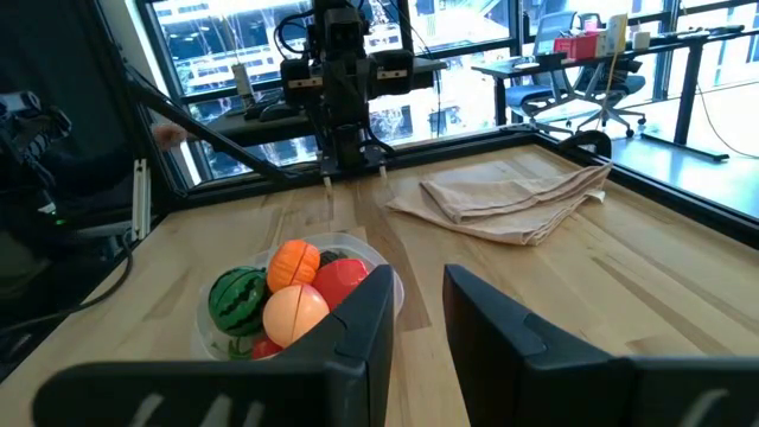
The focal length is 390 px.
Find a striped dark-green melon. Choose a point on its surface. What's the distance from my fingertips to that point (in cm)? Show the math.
Where the fingertips would meet: at (425, 281), depth ≈ 10.9 cm
Striped dark-green melon: at (238, 295), depth ≈ 31.5 cm
Forward = object depth − fingertip depth = 31.5 − 10.9 = 20.6 cm
Right of the fingertips ≈ -13.3 cm
Down from the fingertips ≈ 4.7 cm
Straight-line distance = √(forward² + right² + down²) = √(20.6² + (-13.3)² + 4.7²) = 25.0 cm
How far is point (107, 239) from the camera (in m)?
0.655
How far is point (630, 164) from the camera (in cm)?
287.3
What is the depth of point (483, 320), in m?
0.073
